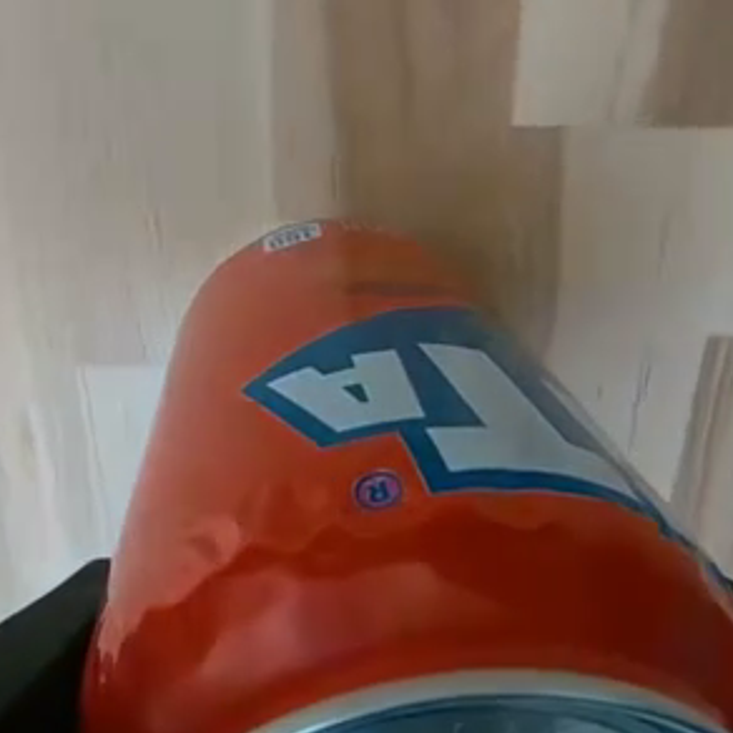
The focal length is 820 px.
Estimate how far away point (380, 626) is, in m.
0.065
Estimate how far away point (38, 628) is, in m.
0.084
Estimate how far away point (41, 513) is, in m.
0.193
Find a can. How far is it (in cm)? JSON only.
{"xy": [422, 704], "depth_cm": 6.2}
